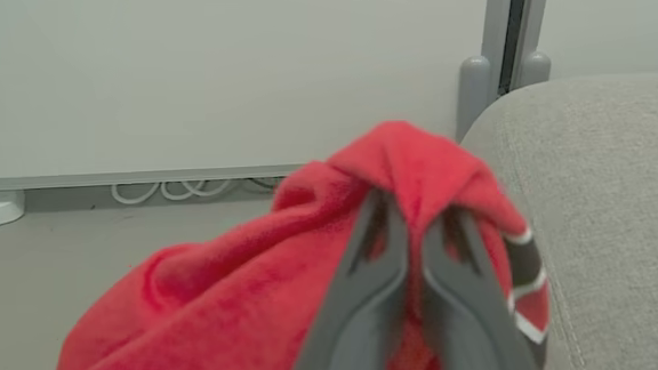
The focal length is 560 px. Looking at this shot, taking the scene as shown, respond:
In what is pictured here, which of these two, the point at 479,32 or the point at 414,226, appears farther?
the point at 479,32

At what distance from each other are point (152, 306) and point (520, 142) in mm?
317

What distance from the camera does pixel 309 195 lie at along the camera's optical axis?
9.9cm

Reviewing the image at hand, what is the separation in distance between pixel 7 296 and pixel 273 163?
14.29 inches

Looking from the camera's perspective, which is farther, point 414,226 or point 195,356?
point 195,356

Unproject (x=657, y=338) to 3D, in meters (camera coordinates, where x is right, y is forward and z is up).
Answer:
(0.147, 0.235, -0.070)

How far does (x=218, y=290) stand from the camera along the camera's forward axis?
0.101 m

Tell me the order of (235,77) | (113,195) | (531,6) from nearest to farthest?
(531,6) < (235,77) < (113,195)

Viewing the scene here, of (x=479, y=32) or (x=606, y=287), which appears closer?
(x=606, y=287)

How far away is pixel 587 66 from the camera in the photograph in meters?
0.701

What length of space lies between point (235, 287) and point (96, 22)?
0.657 metres

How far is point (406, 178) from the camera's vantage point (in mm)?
83

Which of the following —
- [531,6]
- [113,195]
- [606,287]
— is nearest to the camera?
[606,287]

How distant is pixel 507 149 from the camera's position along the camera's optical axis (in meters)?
0.389

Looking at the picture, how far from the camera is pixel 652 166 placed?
0.317 m

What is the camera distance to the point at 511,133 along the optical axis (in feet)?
1.318

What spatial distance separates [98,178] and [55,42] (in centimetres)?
20.2

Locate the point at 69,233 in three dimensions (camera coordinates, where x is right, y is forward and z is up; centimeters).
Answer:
(-35.9, 84.3, -6.6)

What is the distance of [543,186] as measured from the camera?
1.110ft

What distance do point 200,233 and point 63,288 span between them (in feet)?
0.579

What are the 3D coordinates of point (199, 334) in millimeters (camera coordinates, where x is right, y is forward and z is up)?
(-22, 100, -25)

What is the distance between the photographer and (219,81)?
72.1 cm

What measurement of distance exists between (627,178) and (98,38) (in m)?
0.602
